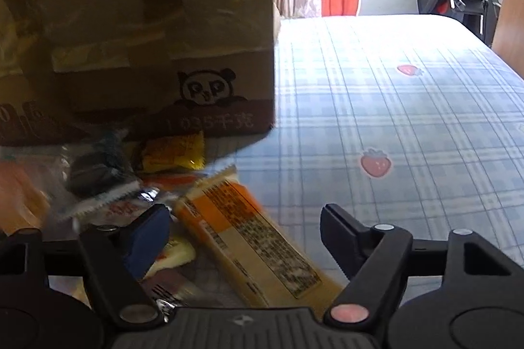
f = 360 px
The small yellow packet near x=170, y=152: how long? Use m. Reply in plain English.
The overall length of the small yellow packet near x=170, y=152 works out to 0.050 m.

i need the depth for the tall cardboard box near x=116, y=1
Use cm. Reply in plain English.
In this image, the depth of the tall cardboard box near x=116, y=1 is roughly 22.5 cm.

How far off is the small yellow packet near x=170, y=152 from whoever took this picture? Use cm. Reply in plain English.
The range from the camera to the small yellow packet near x=170, y=152 is 27.4 cm.

